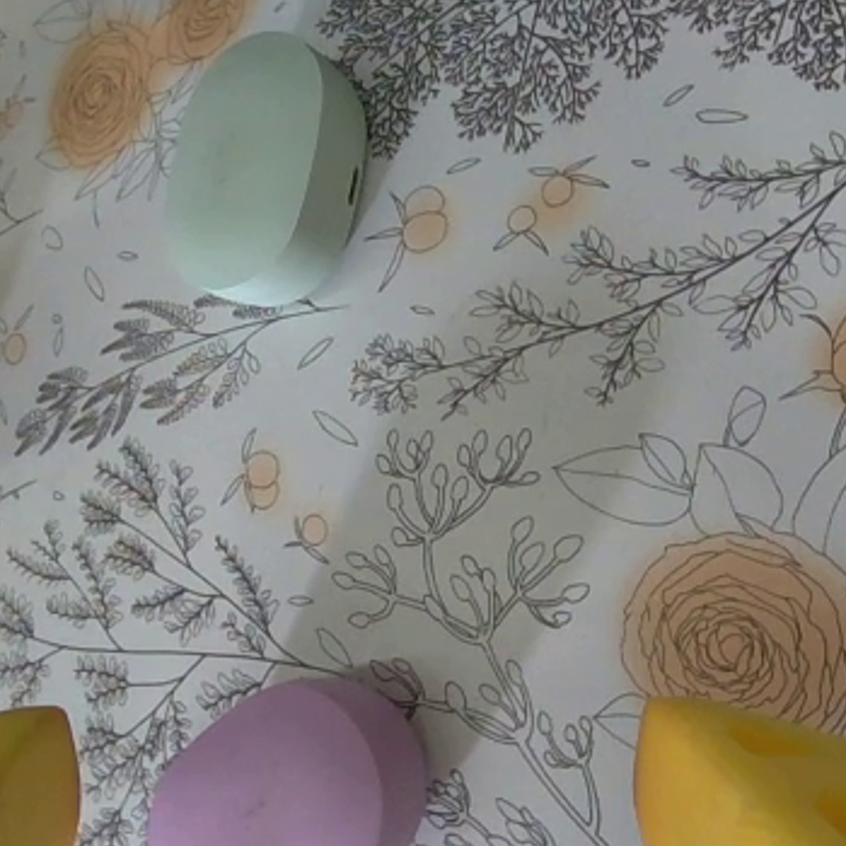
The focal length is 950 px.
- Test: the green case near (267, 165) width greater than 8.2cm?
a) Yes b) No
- b) No
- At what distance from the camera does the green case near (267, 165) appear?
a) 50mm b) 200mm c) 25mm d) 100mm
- b) 200mm
